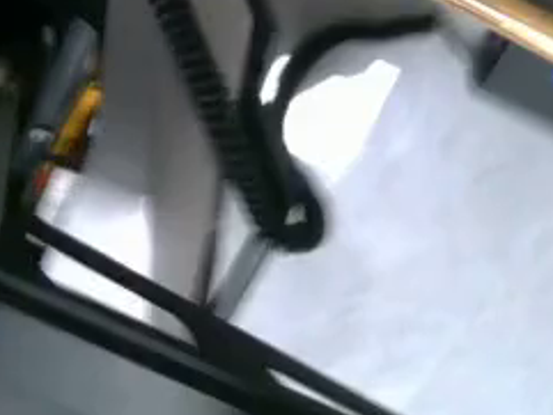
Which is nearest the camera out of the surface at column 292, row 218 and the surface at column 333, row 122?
surface at column 292, row 218
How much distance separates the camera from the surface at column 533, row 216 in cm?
67.8
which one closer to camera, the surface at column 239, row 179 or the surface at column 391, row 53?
surface at column 239, row 179
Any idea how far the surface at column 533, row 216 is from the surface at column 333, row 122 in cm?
19.7
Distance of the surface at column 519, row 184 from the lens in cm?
66.3
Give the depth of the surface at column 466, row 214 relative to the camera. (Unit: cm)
68.7
